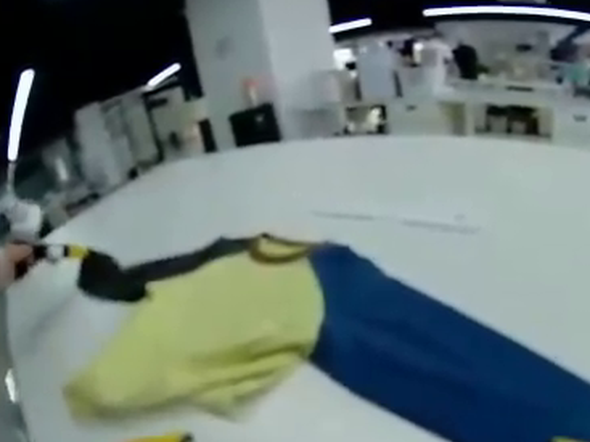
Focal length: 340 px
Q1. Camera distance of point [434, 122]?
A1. 220.9 cm.

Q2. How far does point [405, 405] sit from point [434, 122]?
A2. 234.8 cm.

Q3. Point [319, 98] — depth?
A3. 279.3 cm.

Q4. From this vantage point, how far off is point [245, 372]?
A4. 28.3 cm.

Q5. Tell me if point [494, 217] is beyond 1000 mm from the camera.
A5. No.

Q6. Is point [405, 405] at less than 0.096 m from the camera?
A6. No.

